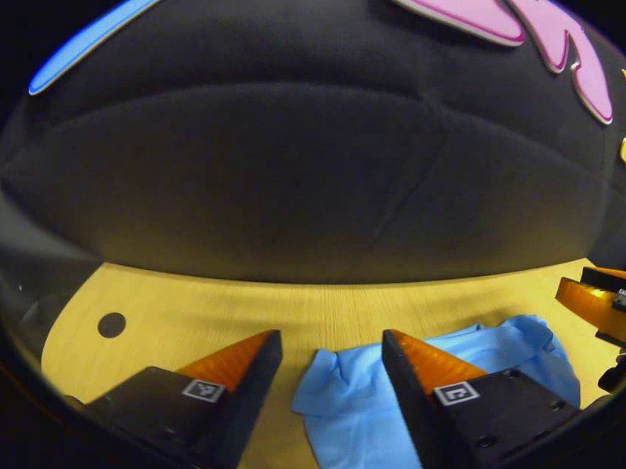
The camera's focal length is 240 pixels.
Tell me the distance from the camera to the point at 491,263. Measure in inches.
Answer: ~10.2 inches
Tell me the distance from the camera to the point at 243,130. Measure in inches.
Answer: ~5.1 inches
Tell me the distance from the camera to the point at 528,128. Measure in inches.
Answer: ~4.2 inches
